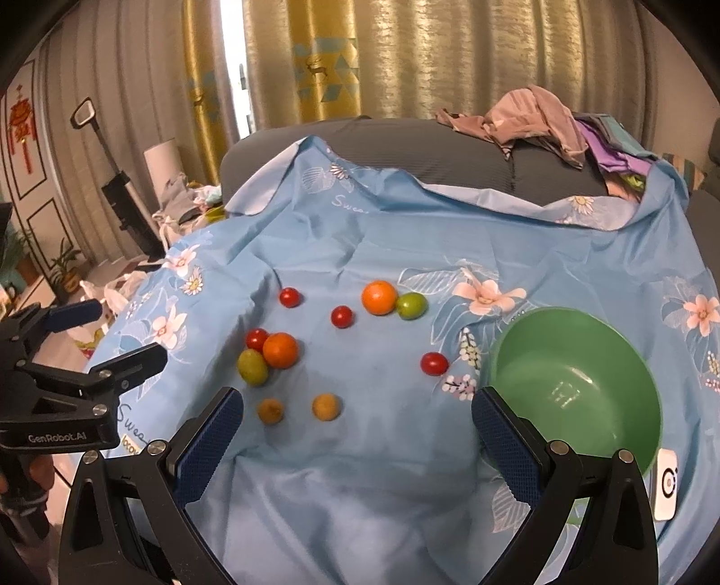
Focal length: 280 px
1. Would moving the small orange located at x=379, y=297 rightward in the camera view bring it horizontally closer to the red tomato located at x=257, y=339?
No
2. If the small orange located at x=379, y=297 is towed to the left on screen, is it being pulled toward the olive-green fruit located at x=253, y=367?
Yes
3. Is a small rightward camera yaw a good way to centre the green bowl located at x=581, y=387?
Yes
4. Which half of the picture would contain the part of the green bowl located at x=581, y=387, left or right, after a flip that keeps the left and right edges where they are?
Right
